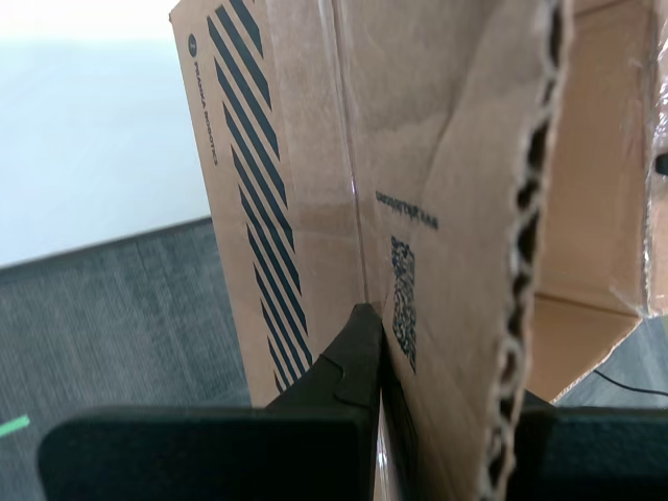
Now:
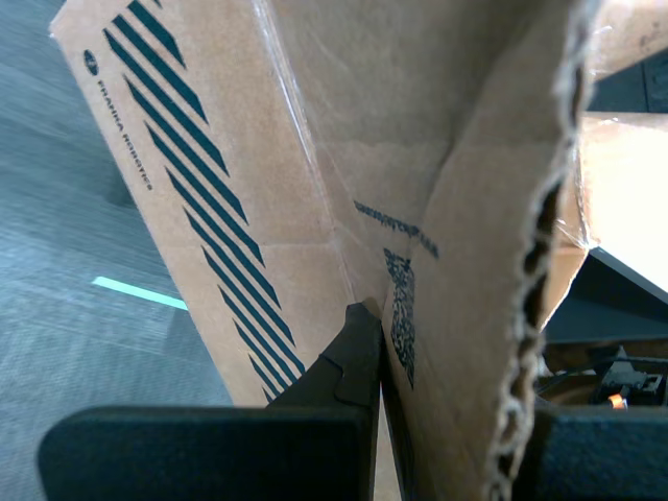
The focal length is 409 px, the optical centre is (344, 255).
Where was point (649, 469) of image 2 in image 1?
on the gripper
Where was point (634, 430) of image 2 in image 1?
on the gripper
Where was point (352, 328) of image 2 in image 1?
on the gripper
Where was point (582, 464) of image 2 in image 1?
on the gripper
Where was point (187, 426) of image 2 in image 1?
on the gripper
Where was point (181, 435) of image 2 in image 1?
on the gripper
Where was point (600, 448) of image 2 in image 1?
on the gripper
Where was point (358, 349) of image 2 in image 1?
on the gripper
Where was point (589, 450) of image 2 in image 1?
on the gripper
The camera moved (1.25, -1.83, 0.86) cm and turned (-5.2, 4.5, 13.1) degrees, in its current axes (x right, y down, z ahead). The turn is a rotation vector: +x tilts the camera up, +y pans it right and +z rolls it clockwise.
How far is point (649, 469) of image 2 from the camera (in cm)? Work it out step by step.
Match in image 1: it moves with the camera, so can't triangulate
Depth by eye ≈ 3.5 cm
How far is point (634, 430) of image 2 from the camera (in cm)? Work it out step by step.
Match in image 1: it moves with the camera, so can't triangulate
Depth by eye ≈ 3.4 cm
